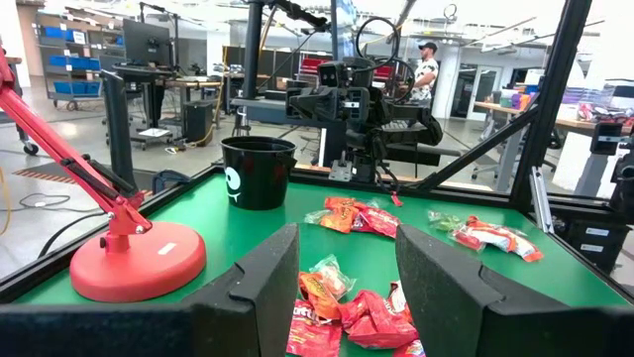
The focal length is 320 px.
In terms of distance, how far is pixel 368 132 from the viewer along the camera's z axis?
2.359 feet

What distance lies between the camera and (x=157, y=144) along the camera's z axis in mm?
4303

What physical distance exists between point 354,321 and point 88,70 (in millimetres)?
5934

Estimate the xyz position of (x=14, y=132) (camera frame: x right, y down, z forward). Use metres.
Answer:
(-3.724, -0.600, 3.875)

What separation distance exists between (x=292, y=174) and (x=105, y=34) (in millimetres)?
5535

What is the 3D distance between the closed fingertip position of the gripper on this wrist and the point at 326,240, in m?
0.409

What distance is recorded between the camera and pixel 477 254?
1.672 feet

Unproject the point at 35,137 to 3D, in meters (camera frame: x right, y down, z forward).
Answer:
(-0.317, -0.049, 0.354)

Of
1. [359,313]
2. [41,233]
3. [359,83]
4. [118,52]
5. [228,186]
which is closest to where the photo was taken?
[359,313]

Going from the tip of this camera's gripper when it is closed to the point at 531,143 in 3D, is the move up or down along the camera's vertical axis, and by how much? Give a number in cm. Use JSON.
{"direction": "up", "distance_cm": 10.3}

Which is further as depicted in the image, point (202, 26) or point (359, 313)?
point (202, 26)

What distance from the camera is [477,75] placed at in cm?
464.4

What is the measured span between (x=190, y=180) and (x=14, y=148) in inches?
168.74

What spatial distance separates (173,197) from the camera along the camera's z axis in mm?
612

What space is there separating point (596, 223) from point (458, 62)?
440.8 cm

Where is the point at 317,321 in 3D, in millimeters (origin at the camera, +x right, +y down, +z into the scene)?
(-2, 142, 325)

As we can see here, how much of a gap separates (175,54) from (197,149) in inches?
55.29

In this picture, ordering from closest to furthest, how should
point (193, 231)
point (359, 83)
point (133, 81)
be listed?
point (193, 231) < point (359, 83) < point (133, 81)

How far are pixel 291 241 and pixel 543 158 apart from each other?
0.792m

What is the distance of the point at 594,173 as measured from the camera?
2.172 metres

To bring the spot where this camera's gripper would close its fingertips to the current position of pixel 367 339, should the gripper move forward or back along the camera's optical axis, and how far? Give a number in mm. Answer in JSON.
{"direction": "forward", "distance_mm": 194}

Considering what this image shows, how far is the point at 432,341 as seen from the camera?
8.0cm

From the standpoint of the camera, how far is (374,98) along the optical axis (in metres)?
0.684

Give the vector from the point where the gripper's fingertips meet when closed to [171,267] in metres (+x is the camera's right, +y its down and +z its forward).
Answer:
(-0.180, 0.079, 0.257)

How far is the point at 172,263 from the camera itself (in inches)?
14.63

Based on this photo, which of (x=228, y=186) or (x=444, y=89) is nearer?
(x=228, y=186)

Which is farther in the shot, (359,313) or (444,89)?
(444,89)
